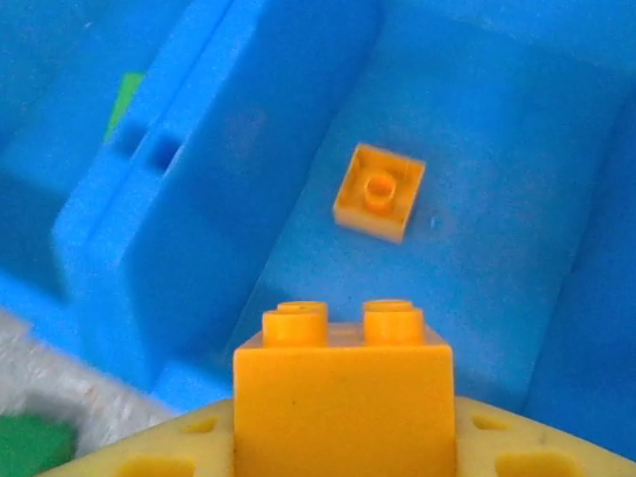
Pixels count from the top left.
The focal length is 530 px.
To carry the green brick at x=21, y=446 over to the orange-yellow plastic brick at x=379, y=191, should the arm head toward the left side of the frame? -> no
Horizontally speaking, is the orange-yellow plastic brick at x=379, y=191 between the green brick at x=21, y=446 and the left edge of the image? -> no
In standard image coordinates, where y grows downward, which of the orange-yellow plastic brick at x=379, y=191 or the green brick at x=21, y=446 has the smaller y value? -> the orange-yellow plastic brick
